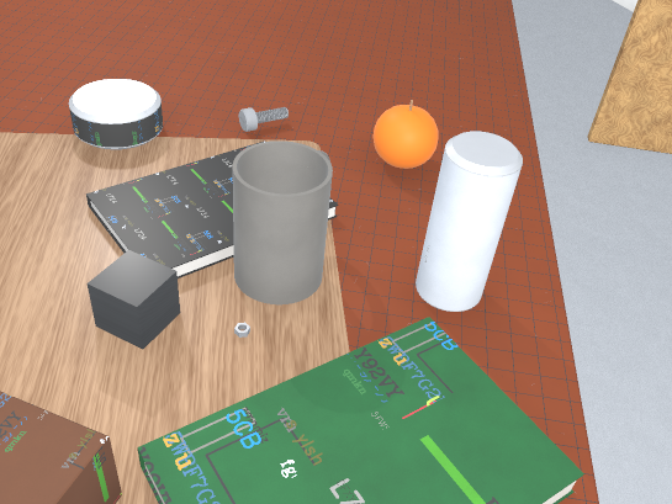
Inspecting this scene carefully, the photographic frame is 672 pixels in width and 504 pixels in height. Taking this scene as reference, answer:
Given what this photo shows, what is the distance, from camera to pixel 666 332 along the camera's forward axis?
1.897 metres

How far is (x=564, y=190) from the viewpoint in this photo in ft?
7.875

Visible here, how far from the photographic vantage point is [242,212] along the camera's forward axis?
0.477m

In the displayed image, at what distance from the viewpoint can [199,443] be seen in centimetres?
39.9

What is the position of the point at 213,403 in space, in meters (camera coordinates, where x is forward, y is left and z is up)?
(0.446, 0.079, -0.098)

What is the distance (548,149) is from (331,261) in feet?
7.342

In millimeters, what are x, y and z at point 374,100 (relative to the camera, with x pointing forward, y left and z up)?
(781, -44, 173)

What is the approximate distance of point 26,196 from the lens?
1.945ft

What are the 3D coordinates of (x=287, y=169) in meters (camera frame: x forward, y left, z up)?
(0.519, 0.036, 0.063)

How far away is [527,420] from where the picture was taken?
43.0 cm

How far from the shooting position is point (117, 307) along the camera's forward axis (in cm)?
46.0

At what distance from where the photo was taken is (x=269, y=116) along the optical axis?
706mm

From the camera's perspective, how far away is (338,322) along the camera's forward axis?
0.510 metres
